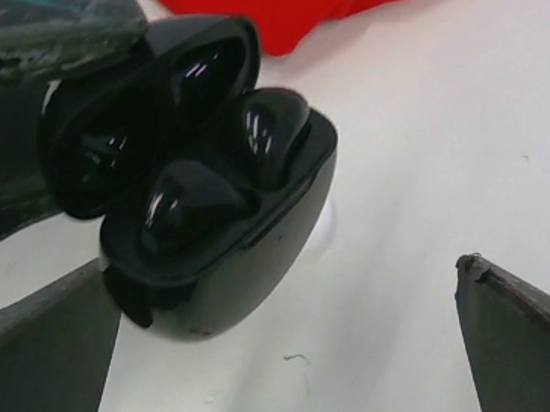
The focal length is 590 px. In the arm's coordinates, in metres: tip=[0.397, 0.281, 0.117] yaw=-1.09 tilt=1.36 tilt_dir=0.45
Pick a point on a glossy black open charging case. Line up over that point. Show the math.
Glossy black open charging case: at (208, 232)
Spot straight below the gripper: (288, 267)
Error right in the image ≈ -0.020 m
Error up in the image ≈ -0.017 m (as if seen from straight overhead; perspective puts the point's pixel above the landing spot)
Image right, in the arm's axes = (cos(yaw), sin(yaw)) = (cos(-1.09), sin(-1.09)) = (0.462, -0.887)
Image up, in the arm's axes = (-sin(yaw), cos(yaw)) = (0.887, 0.462)
Move = error right × image right + error up × image up = -0.020 × (0.462, -0.887) + (-0.017) × (0.887, 0.462) = (-0.024, 0.010) m
New position = tip + move = (0.397, 0.281) + (-0.024, 0.010) = (0.373, 0.291) m
Length of the move = √((-0.024)² + 0.010²) = 0.026 m
Lined up already (within 0.02 m)? 0.026 ≥ 0.02, so no
